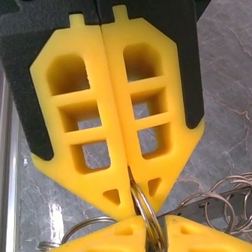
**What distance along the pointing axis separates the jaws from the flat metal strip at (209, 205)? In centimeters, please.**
11.1

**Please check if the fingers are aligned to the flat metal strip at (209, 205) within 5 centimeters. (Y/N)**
N

